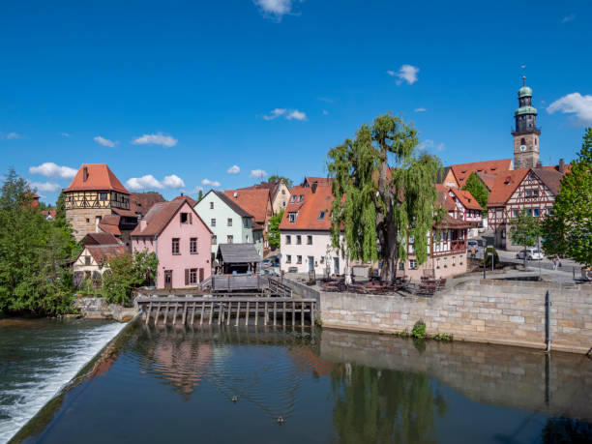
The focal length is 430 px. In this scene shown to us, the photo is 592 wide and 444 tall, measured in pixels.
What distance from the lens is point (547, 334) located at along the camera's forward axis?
21.7m

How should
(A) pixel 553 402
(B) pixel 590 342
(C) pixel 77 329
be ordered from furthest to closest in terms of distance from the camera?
(C) pixel 77 329 → (B) pixel 590 342 → (A) pixel 553 402

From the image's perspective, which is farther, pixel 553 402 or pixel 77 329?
pixel 77 329

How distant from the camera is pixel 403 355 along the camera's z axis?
2242 centimetres

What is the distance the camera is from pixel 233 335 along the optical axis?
27.0m

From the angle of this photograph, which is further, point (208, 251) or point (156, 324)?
point (208, 251)

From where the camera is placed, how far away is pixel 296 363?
21422mm

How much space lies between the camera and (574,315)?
21109 millimetres

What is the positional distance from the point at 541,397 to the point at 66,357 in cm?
2232

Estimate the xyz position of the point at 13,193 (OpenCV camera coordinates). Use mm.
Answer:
(-28886, -2864, 43562)

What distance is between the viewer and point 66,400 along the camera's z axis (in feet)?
54.9

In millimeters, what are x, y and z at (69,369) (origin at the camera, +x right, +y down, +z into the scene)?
(-10749, 6967, 20219)

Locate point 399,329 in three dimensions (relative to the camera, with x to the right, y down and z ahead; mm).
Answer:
(6062, 6318, 25109)

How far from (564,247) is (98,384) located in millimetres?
24249

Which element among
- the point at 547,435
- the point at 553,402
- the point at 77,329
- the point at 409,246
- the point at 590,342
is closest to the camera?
the point at 547,435

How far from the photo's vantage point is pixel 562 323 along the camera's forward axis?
21.4 m

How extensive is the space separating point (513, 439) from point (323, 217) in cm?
2950

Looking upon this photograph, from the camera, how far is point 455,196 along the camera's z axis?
58.6 meters

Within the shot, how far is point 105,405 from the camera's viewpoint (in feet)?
54.1

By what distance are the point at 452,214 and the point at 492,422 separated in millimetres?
32396

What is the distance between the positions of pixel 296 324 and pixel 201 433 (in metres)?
14.9

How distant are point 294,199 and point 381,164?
25023 mm
